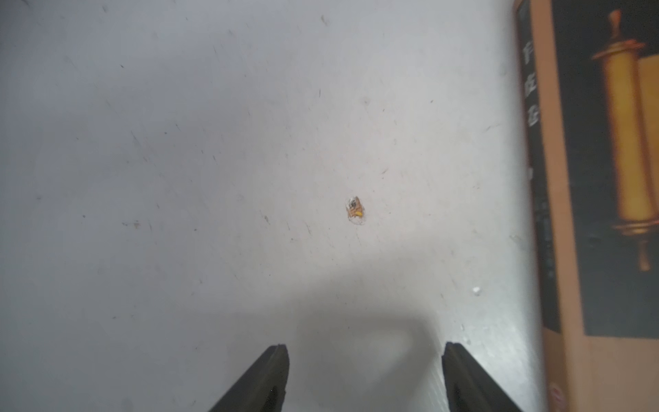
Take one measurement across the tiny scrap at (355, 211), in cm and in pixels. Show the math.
Actual size ≈ 1.3 cm
Endpoints: (352, 197), (358, 224)
Apparent size = √((358 − 352)² + (224 − 197)²) = 28 px
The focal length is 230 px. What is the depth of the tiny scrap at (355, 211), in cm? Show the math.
Distance = focal length × actual size ÷ apparent size = 230 × 1.3 ÷ 28 = 10.7 cm
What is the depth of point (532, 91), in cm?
10.0
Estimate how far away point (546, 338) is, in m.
0.098
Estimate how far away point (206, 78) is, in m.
0.128
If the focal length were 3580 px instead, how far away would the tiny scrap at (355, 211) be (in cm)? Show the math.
Distance = focal length × actual size ÷ apparent size = 3580 × 1.3 ÷ 28 = 166.2 cm
